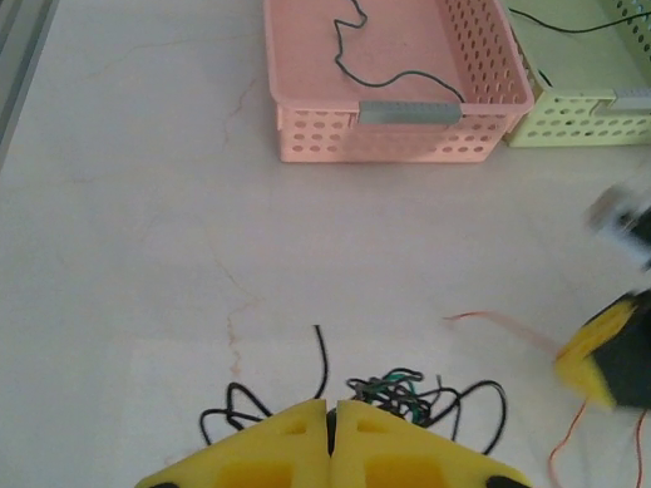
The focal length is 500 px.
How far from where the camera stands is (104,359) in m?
0.34

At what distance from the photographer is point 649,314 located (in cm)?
27.2

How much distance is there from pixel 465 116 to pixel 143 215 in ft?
0.88

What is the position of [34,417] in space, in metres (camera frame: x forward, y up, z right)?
(0.316, -0.112, -0.188)

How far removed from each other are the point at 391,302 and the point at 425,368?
0.179ft

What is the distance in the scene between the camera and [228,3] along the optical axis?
1.741 feet

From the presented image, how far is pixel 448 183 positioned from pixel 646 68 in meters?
0.29

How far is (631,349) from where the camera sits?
0.28m

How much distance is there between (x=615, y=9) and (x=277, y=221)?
491 millimetres

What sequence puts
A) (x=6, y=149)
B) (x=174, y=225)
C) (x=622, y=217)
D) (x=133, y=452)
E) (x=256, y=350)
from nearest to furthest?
(x=622, y=217)
(x=133, y=452)
(x=256, y=350)
(x=174, y=225)
(x=6, y=149)

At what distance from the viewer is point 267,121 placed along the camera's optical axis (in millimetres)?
455

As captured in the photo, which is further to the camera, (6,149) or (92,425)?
(6,149)

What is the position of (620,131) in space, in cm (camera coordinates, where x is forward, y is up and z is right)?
(45.8, 10.6, 27.6)

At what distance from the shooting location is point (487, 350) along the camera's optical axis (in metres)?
0.37

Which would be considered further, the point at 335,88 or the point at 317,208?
the point at 335,88

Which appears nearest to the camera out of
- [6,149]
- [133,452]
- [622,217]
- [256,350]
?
[622,217]

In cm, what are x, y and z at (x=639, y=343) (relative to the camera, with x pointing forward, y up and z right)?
(27.3, -5.5, 17.5)

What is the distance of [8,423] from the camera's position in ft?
1.02

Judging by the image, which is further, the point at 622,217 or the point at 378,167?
the point at 378,167

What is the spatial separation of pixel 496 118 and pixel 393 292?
6.39 inches

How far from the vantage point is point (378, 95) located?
48.0 cm

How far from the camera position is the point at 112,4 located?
51.0 cm
